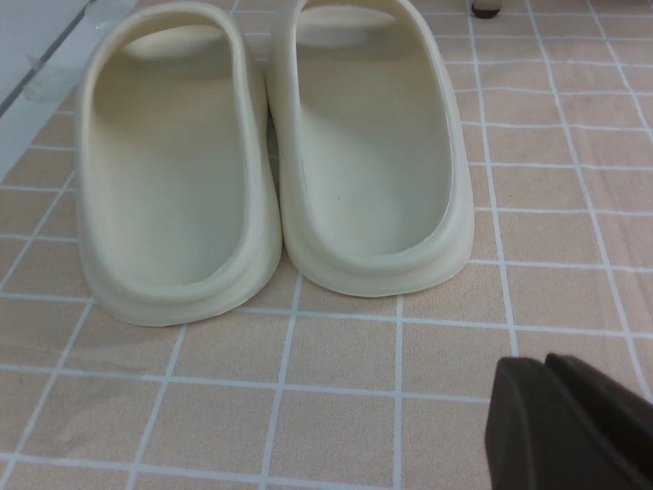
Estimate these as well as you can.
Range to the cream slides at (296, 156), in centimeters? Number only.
30.1
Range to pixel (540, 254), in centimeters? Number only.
30.6
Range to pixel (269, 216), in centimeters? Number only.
29.3
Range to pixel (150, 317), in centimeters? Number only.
27.6
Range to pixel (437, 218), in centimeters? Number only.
29.2
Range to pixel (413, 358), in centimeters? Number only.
26.4
